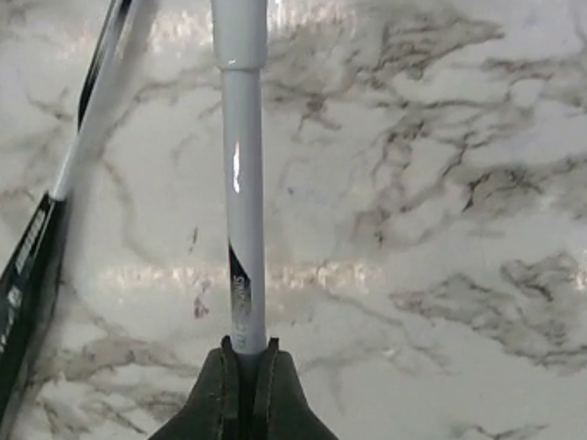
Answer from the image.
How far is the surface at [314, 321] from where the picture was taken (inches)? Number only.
10

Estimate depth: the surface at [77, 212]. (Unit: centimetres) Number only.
29

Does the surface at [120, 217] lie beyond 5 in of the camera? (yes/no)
Yes

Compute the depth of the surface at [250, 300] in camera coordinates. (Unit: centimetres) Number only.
13

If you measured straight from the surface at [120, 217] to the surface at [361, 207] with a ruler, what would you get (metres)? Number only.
0.10

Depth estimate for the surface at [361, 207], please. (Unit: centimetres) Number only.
25

